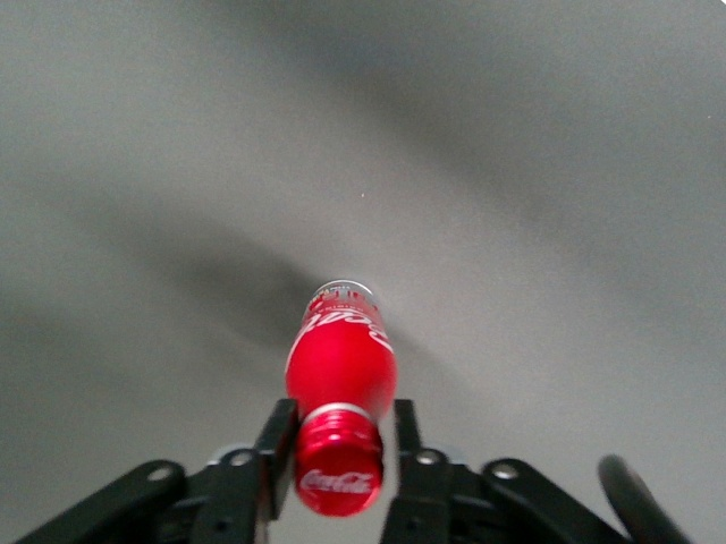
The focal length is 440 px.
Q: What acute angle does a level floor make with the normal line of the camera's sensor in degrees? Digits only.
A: 80
